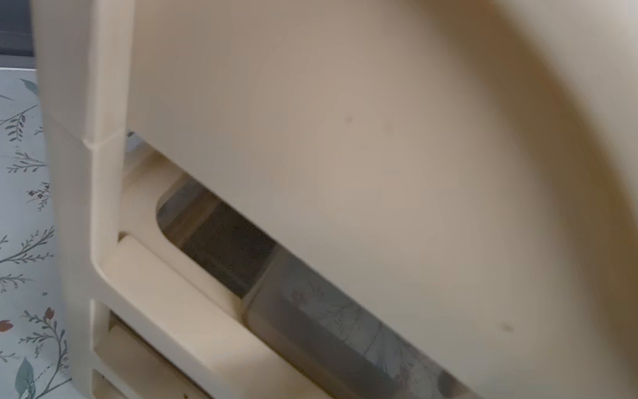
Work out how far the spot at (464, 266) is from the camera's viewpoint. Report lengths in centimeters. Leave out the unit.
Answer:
7.6
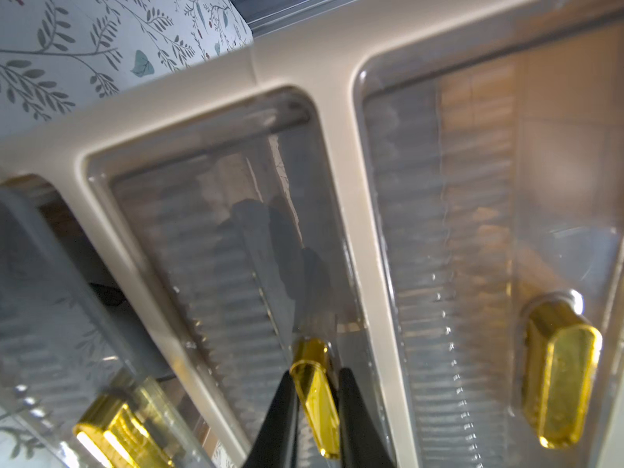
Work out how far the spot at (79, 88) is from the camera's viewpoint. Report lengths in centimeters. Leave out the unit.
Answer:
17.0
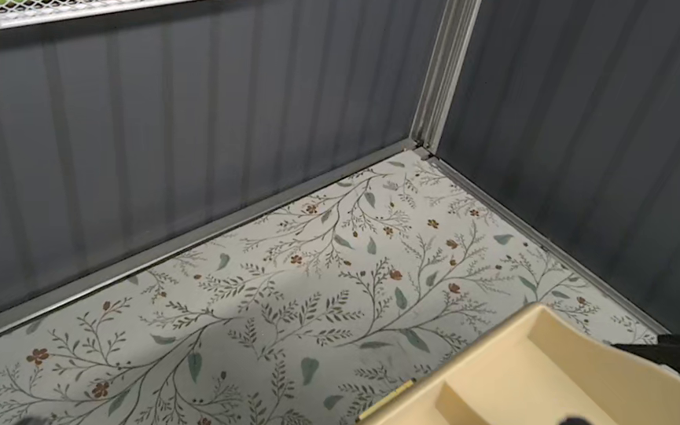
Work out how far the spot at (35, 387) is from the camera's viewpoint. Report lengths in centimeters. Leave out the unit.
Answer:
50.6
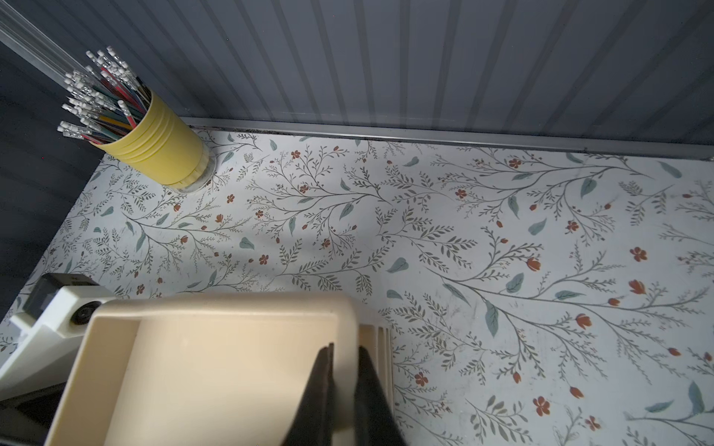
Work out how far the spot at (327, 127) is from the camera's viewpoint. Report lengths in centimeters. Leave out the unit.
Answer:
48.4
